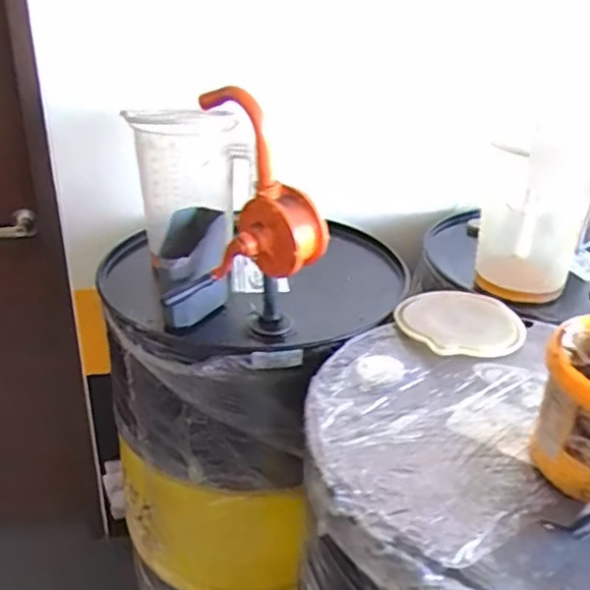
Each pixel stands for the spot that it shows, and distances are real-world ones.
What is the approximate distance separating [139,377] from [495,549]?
23.03 inches

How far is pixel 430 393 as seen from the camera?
2.722ft

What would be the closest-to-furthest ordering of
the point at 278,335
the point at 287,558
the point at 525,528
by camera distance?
1. the point at 525,528
2. the point at 278,335
3. the point at 287,558

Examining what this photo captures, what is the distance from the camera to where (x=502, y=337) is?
0.939m

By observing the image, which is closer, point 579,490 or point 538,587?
point 538,587

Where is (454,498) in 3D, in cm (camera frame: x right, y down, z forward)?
(17.5, 22.2, 68.2)

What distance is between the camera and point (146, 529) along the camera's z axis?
1.182 metres

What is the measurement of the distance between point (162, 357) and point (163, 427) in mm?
134

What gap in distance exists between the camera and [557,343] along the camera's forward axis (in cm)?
68.6

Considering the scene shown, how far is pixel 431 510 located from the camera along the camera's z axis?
0.665 meters

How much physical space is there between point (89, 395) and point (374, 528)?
1.102m

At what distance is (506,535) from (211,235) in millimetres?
566

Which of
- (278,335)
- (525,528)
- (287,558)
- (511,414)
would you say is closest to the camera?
(525,528)

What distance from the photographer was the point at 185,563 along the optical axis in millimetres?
1163

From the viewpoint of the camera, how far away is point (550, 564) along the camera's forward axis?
0.609m

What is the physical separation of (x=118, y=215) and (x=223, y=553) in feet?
2.965

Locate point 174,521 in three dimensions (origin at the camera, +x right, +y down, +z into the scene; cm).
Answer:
(-21.6, 40.6, 111.8)

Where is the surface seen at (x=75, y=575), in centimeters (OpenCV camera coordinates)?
(-63.9, 81.7, 181.6)

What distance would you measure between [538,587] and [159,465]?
0.661 meters

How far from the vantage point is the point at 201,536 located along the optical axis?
1.109 meters

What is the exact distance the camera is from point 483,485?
2.303ft

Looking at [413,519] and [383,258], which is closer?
[413,519]

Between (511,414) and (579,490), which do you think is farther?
(511,414)
